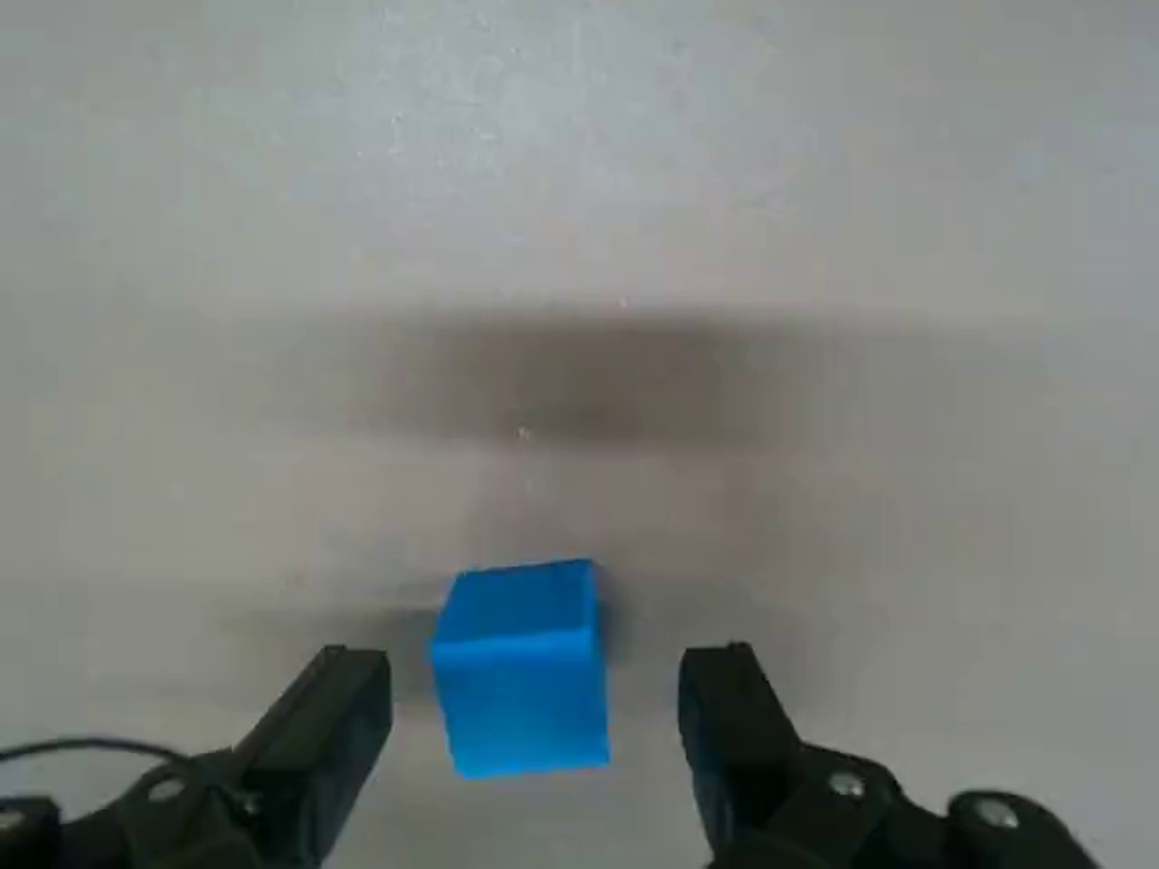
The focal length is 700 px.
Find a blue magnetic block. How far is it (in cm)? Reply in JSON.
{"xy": [522, 665], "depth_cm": 14.9}
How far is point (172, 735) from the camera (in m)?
0.196
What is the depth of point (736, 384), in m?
0.166
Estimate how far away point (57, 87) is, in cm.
15.0
